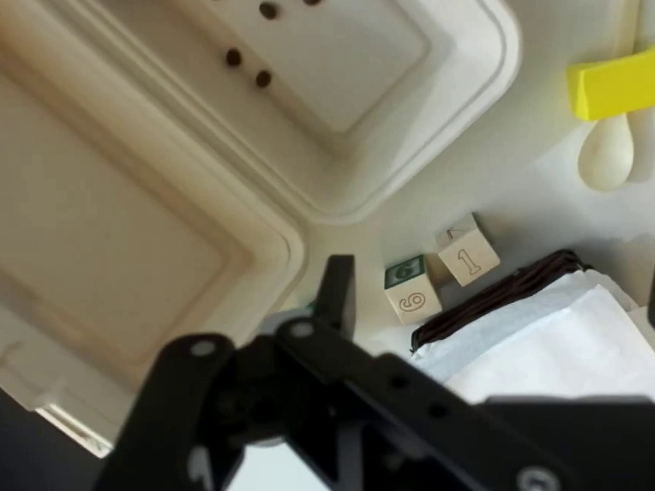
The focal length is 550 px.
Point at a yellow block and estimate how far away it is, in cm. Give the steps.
Location: (629, 82)
Endpoints: (624, 57), (637, 110)
Apparent size = sqrt((637 - 624)**2 + (110 - 57)**2) = 55 px
Physical size ~ 3.1 cm
Distance = focal length * physical size / apparent size = 550 * 3.1 / 55 = 31.0 cm
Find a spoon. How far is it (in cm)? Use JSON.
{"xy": [608, 157], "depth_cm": 35.0}
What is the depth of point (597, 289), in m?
0.279
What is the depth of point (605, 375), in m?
0.287
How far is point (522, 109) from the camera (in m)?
0.345
